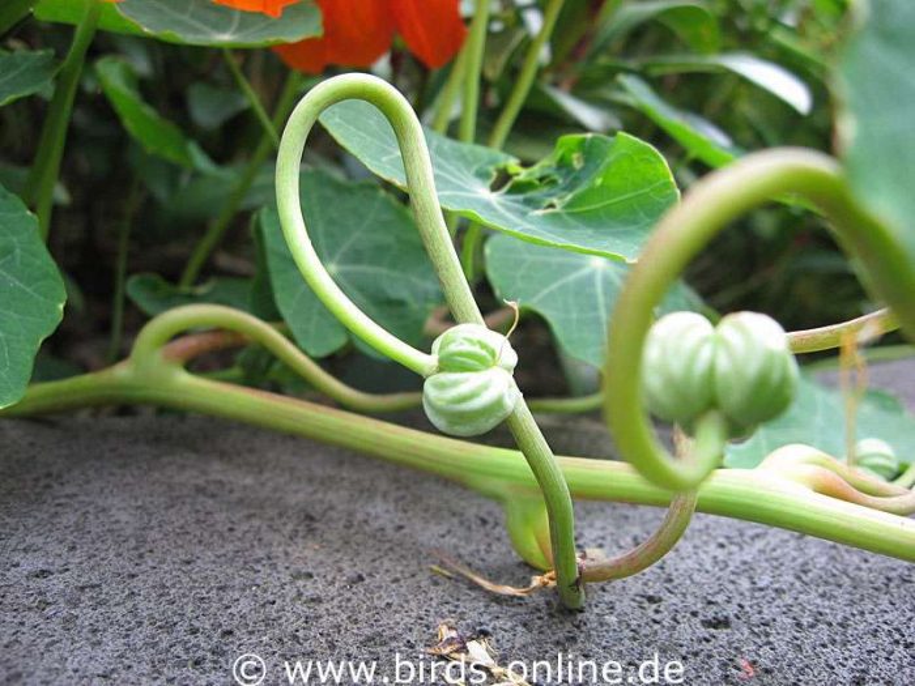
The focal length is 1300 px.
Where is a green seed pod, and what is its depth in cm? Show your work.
Position in the image: (753, 369)
Opposite edges: (749, 312), (756, 425)
Size in the image = √((756 - 749)² + (425 - 312)²) = 113 px
Physical size ≈ 1.1 cm
Depth = focal length · physical size / size in the image = 1300 · 1.1 / 113 = 12.7 cm
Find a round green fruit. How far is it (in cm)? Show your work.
Position in the image: (471, 382)
Opposite edges: (458, 435), (484, 327)
Size in the image = √((484 - 458)² + (435 - 327)²) = 111 px
Physical size ≈ 1.2 cm
Depth = focal length · physical size / size in the image = 1300 · 1.2 / 111 = 14.1 cm
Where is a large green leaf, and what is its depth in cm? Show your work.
Position in the image: (536, 195)
Opposite edges: (322, 122), (664, 211)
Size in the image = √((664 - 322)² + (211 - 122)²) = 353 px
Physical size ≈ 5.5 cm
Depth = focal length · physical size / size in the image = 1300 · 5.5 / 353 = 20.3 cm
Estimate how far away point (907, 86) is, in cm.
11.0
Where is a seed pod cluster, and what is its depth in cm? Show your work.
Position in the image: (718, 370)
Opposite edges: (642, 367), (798, 373)
Size in the image = √((798 - 642)² + (373 - 367)²) = 156 px
Physical size ≈ 1.5 cm
Depth = focal length · physical size / size in the image = 1300 · 1.5 / 156 = 12.5 cm
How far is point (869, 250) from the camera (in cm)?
11.6
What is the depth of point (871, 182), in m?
0.107
